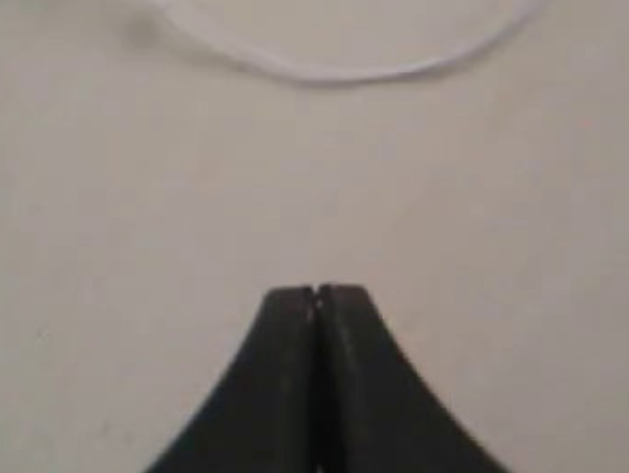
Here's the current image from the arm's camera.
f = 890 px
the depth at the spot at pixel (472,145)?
9.4 in from the camera.
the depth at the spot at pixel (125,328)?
11.3 in from the camera.
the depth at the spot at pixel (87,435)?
11.7 in from the camera.
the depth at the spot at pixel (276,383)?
3.7 in from the camera.
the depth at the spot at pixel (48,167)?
11.3 in from the camera.
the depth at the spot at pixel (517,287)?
9.5 in from the camera.
